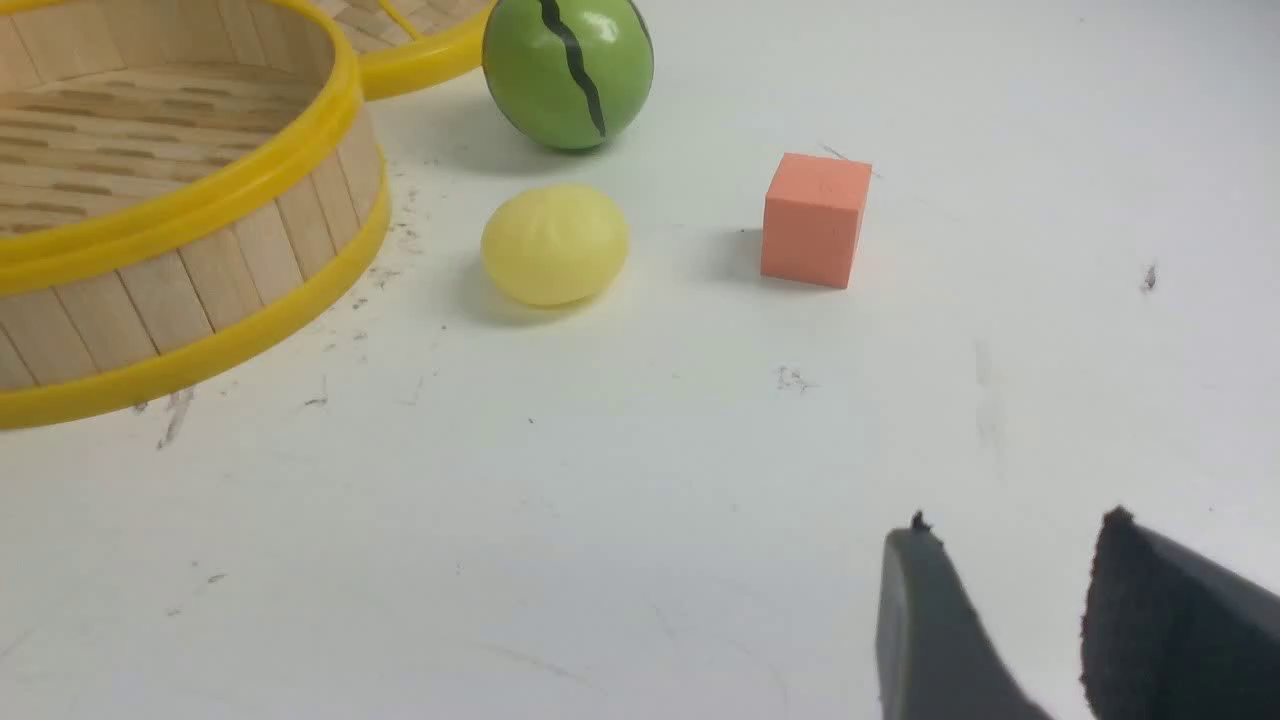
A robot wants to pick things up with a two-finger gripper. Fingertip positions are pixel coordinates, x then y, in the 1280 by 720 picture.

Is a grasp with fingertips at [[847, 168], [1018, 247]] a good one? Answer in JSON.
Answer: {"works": false, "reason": "misses"}

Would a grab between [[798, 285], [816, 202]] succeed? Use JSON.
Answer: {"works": true}

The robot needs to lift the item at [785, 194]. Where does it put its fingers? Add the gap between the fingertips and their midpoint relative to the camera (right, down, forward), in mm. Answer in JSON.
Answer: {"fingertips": [[742, 231], [888, 253]], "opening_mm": 56, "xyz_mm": [59, -52, 348]}

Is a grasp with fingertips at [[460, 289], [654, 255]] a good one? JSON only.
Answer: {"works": true}

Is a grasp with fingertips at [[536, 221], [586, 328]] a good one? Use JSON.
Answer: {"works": true}

